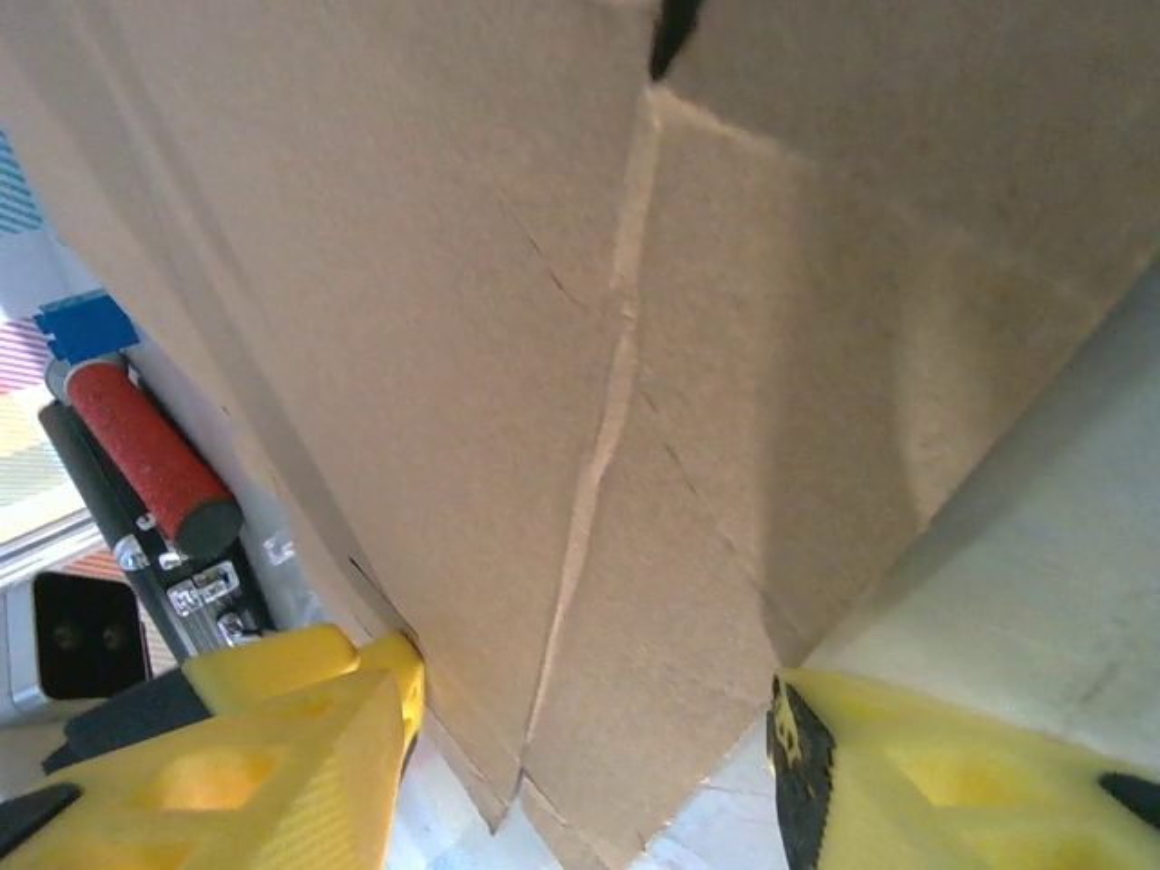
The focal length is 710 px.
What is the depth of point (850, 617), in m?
0.08
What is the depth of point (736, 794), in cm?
12.2
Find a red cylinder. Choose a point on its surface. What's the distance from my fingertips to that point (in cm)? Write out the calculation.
Where the fingertips would meet: pixel (582, 706), depth ~ 9.3 cm
Red cylinder: pixel (178, 488), depth ~ 40.0 cm
Forward = object depth - fingertip depth = 40.0 - 9.3 = 30.7 cm
Right of the fingertips ~ -22.4 cm
Down from the fingertips ~ -0.6 cm
Straight-line distance = sqrt(forward**2 + right**2 + down**2) = sqrt(30.7**2 + (-22.4)**2 + (-0.6)**2) = 38.0 cm
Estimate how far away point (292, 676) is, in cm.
18.2
